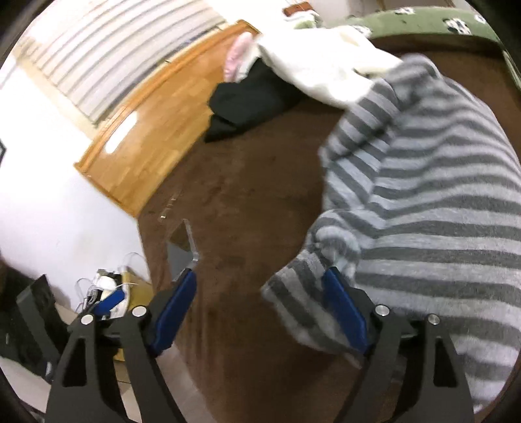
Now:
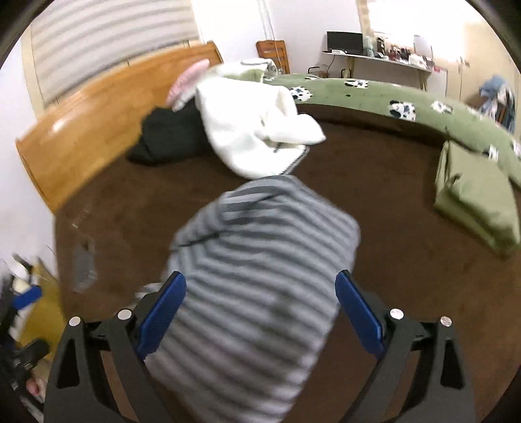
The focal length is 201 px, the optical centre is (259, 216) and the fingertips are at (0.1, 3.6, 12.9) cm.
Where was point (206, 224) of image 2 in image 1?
[360, 124]
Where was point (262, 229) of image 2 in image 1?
[438, 105]
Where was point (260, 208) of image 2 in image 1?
[425, 83]
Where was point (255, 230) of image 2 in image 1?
[433, 106]
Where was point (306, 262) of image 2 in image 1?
[495, 133]
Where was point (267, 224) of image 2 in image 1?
[438, 99]
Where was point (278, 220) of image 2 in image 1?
[446, 95]
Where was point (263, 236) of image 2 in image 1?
[441, 113]
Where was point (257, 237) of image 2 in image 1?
[435, 116]
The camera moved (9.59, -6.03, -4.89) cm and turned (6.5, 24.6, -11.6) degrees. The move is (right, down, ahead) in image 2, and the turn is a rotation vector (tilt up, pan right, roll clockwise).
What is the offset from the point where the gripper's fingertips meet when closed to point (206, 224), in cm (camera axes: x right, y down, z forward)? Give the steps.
In image 1: (360, 124)
Lens distortion: too large to triangulate
Depth ≈ 21.4 cm
Right of the camera ≈ -5.8 cm
Down from the camera ≈ 0.8 cm
From the fingertips = (right, down, depth) - fingertips = (-5.8, 0.8, 21.4) - (0.1, 3.6, 12.9) = (-5.9, -2.8, 8.5) cm
If I closed now, would that point be between the fingertips? no
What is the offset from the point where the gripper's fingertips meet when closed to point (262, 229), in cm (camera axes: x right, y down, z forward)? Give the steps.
In image 1: (438, 105)
Lens distortion: too large to triangulate
Depth ≈ 19.6 cm
Right of the camera = (x - centre x) · depth / focal length = (262 - 259) · 19.6 / 201 = 0.3 cm
Down from the camera = (y - centre y) · depth / focal length = (229 - 216) · 19.6 / 201 = 1.3 cm
From the fingertips = (right, down, depth) - fingertips = (0.3, 1.3, 19.6) - (0.1, 3.6, 12.9) = (0.2, -2.3, 6.7) cm
If I closed now, would that point be between the fingertips? no
